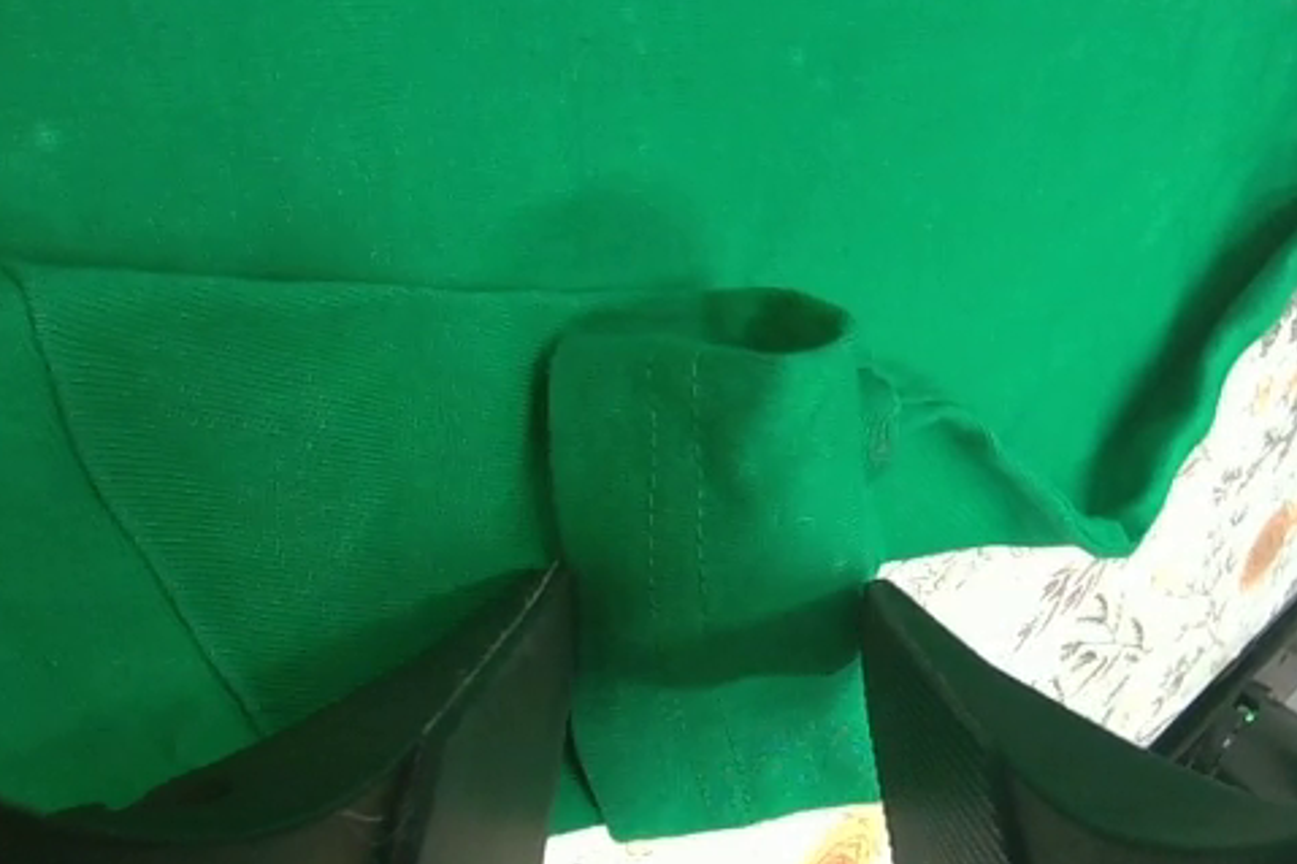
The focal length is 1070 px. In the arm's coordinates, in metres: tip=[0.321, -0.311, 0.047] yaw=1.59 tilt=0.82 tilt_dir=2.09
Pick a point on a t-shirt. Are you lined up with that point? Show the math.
T-shirt: pixel (724, 209)
Going straight down, the gripper lands at: (708, 598)
Offset right in the picture ~ 0.026 m
Offset up in the picture ~ 0.045 m
Picture right, in the arm's axes = (cos(yaw), sin(yaw)) = (cos(1.59), sin(1.59)) = (-0.019, 1.000)
Picture up, in the arm's axes = (-sin(yaw), cos(yaw)) = (-1.000, -0.019)
Move = offset right * picture right + offset up * picture up = 0.026 * (-0.019, 1.000) + 0.045 * (-1.000, -0.019) = (-0.045, 0.025) m
New position = tip + move = (0.321, -0.311) + (-0.045, 0.025) = (0.276, -0.286) m
Distance to move = sqrt((-0.045)**2 + 0.025**2) = 0.051 m
Lined up (within 0.02 m)? 0.051 >= 0.02, so no
